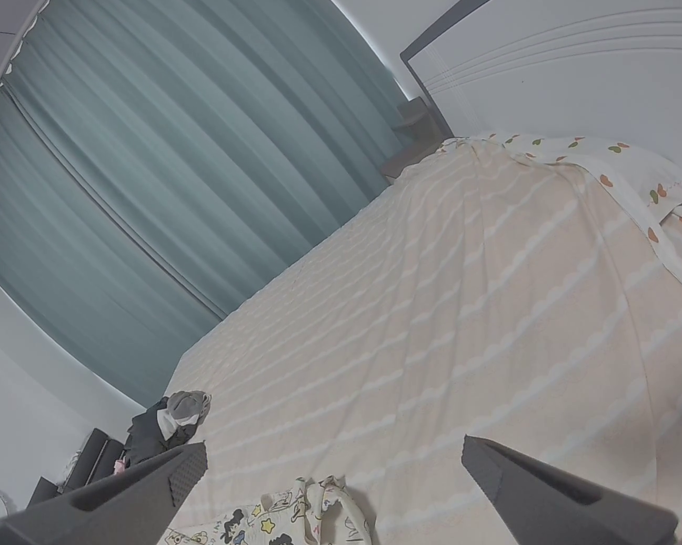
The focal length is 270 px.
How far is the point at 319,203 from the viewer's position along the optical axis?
60.69 inches

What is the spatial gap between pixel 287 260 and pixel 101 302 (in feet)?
4.993

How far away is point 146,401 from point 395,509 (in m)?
2.881

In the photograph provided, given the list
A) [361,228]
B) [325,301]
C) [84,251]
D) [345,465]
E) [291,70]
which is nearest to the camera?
[345,465]

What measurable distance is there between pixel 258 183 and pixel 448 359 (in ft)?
4.546

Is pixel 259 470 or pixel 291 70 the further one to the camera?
pixel 291 70

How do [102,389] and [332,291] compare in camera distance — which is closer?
[332,291]

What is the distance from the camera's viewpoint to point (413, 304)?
20.87 inches

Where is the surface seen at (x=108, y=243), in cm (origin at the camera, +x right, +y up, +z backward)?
(-153.4, 24.2, -146.1)

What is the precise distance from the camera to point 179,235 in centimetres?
151.8

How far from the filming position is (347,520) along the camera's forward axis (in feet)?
0.902

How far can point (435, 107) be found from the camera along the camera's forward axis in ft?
3.602

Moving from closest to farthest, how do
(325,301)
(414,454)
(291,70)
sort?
(414,454) < (325,301) < (291,70)

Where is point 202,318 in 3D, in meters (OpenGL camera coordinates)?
(-0.977, -0.308, -1.767)

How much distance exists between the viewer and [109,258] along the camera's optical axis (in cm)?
150.3

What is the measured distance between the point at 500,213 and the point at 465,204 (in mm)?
112

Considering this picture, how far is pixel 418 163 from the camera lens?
114.7 centimetres

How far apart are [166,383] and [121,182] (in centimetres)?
171.4

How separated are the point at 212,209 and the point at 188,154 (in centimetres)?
33.9

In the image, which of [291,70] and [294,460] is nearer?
[294,460]

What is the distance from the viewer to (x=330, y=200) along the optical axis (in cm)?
154.1

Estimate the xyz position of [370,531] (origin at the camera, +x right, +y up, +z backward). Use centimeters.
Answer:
(4.2, -31.9, -24.8)

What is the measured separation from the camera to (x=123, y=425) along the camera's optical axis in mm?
1863
